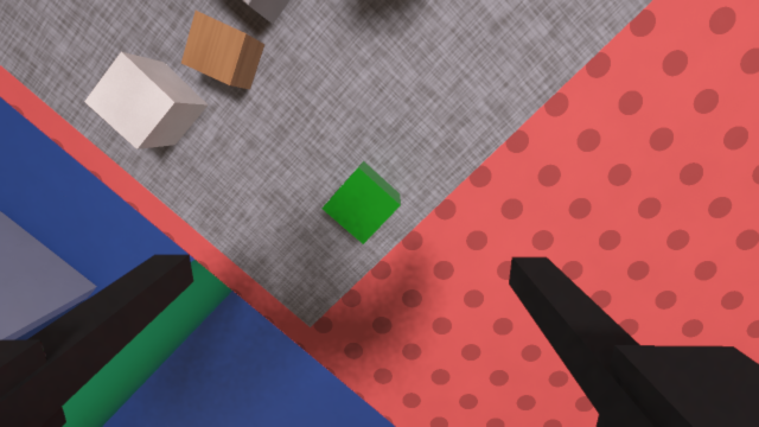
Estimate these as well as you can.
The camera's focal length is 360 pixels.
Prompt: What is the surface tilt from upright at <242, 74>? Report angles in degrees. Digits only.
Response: 0

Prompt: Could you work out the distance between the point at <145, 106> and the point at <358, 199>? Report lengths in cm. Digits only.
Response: 13.7

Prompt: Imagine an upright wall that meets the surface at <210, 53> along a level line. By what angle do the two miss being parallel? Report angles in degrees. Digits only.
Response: 90

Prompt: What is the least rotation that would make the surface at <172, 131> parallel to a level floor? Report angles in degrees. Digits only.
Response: 90

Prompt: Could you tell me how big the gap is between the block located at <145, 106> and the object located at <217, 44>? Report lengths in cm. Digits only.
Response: 1.7

